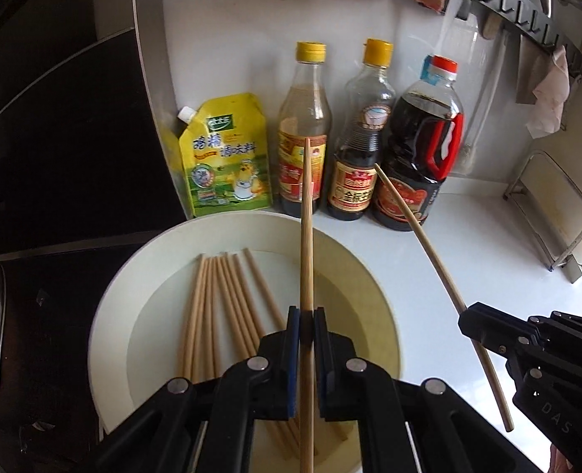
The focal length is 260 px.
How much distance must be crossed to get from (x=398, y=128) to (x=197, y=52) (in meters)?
0.273

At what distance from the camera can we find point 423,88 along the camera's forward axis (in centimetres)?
24.1

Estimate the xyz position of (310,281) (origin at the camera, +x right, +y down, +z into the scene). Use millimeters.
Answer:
(10, 24, 137)

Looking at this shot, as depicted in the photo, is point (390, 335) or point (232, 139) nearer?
point (390, 335)

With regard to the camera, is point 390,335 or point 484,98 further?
point 484,98

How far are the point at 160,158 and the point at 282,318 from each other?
9.20 inches

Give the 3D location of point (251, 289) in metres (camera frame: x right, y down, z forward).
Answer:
(-0.045, 0.059, 0.279)

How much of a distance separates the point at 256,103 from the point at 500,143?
46.3 cm

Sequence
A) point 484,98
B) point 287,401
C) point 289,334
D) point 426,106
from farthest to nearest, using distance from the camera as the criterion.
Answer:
point 484,98 → point 426,106 → point 289,334 → point 287,401

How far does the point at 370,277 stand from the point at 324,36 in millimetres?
295

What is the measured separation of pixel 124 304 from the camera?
0.757ft

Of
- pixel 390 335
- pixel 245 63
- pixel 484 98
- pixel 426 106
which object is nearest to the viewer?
pixel 390 335

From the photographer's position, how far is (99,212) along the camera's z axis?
310mm

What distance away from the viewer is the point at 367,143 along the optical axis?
293mm

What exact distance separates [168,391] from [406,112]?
12.94 inches

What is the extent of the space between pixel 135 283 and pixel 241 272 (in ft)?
0.413

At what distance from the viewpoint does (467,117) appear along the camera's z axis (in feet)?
1.086

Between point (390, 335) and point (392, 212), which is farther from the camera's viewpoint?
point (392, 212)

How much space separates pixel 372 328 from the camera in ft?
0.770

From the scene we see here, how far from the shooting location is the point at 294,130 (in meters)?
0.285

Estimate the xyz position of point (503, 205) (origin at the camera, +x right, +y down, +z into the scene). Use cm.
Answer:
(48.0, -7.8, 43.5)

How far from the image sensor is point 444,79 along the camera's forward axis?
0.723 feet

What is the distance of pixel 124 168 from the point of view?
0.268 m
